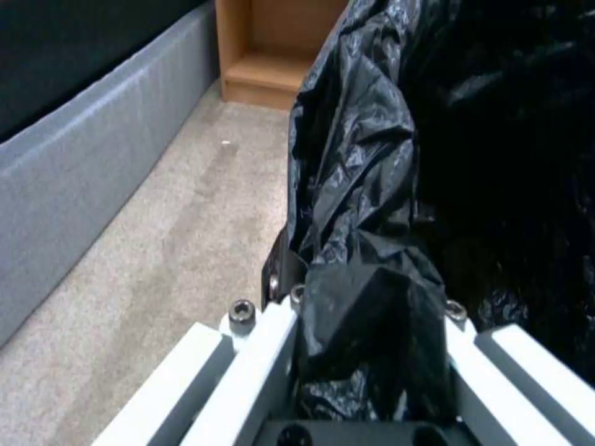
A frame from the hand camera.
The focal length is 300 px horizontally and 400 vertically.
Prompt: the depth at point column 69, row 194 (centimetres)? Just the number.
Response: 50.2

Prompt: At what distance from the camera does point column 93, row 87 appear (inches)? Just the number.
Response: 21.6

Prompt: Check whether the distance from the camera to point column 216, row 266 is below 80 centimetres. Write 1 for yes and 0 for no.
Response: 1

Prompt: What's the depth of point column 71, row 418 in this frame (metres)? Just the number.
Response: 0.389

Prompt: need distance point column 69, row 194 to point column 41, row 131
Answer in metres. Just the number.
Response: 0.082

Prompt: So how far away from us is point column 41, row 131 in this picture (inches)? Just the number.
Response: 18.1

